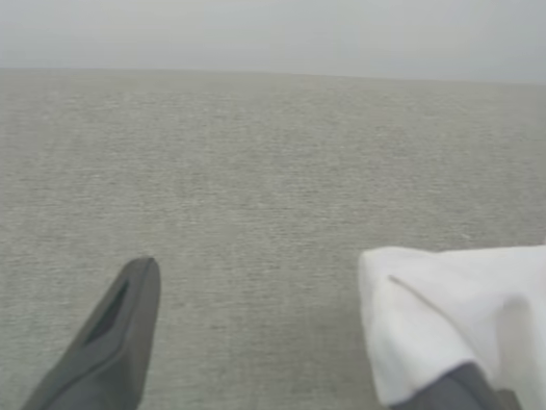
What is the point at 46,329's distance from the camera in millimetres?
204

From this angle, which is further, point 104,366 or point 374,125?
point 374,125

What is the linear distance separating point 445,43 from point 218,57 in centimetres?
25.4

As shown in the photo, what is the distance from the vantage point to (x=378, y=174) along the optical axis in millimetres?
282

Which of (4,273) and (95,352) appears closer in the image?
(95,352)

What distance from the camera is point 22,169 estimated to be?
27.4cm

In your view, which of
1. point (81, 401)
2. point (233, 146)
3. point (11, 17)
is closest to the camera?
point (81, 401)

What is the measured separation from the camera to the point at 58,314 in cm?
20.8

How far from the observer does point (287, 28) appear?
1.726ft

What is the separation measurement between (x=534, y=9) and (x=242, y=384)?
55.4 cm

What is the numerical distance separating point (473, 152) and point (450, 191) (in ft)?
0.14

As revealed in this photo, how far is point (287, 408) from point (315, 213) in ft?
0.33

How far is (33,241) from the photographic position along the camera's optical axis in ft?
0.78

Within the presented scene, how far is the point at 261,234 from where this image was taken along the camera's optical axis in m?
0.24

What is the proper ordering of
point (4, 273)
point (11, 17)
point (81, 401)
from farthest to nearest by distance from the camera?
1. point (11, 17)
2. point (4, 273)
3. point (81, 401)

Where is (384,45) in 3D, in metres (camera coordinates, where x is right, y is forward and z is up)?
(0.122, 0.558, 0.175)

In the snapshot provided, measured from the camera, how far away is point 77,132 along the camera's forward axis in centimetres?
30.2

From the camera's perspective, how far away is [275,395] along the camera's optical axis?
0.621 feet

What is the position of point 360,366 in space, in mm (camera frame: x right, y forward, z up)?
(33, 199, -62)

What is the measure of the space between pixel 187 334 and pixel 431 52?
19.01 inches

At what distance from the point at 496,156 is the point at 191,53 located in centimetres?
33.7

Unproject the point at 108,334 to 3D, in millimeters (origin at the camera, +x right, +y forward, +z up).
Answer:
(-27, 85, -21)
